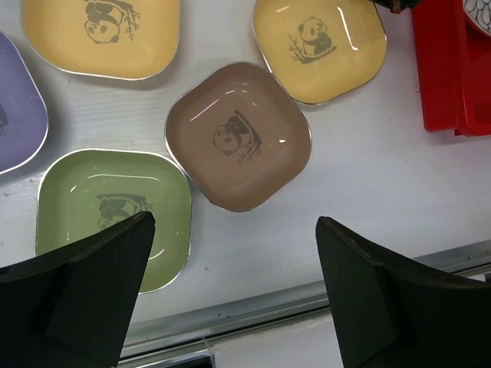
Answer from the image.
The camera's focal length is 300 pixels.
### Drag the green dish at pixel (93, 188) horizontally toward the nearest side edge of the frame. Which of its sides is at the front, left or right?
Left.

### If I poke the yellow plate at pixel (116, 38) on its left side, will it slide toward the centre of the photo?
Yes.

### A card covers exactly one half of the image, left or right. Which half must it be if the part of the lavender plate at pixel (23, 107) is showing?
Right.

